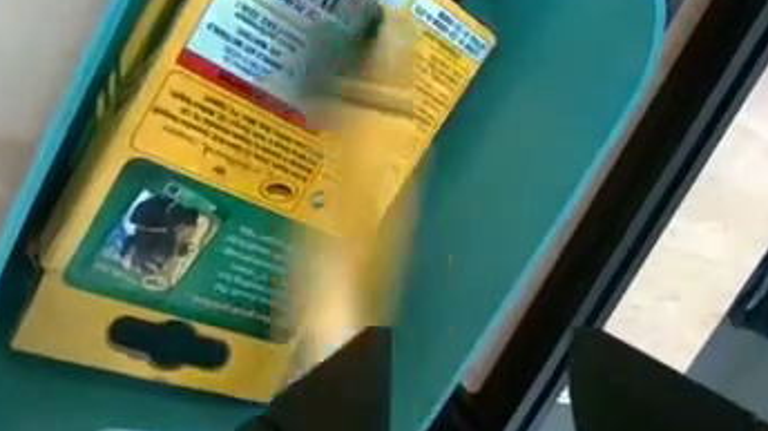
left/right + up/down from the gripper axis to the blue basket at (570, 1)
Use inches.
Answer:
Go 1.0 inches right and 1.8 inches up.
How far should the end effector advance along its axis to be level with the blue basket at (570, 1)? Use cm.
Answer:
The blue basket at (570, 1): 7.6 centimeters.
